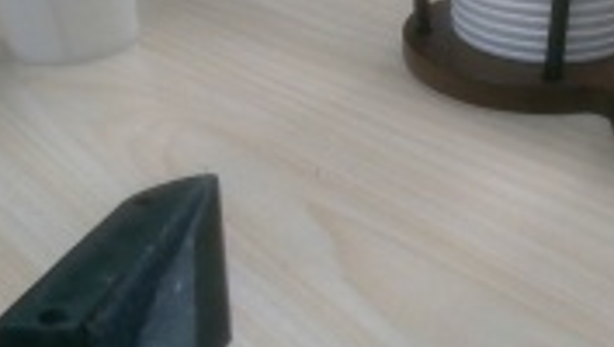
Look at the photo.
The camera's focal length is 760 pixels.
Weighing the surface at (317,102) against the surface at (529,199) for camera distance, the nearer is the surface at (529,199).
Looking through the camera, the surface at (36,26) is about 12.8 inches away.
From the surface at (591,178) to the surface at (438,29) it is 4.1 inches.
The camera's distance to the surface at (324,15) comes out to 14.4 inches.
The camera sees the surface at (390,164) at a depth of 9.8 inches.
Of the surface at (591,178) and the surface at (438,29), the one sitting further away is the surface at (438,29).
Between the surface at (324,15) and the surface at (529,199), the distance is 6.8 inches.
